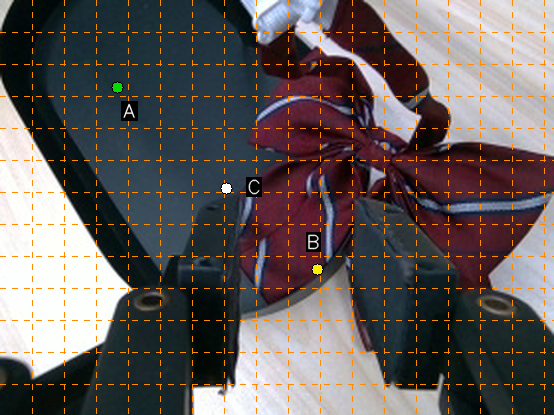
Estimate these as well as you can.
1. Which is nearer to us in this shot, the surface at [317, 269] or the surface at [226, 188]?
the surface at [317, 269]
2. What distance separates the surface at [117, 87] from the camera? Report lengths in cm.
28.5 cm
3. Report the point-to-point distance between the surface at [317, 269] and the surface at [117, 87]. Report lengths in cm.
18.6 cm
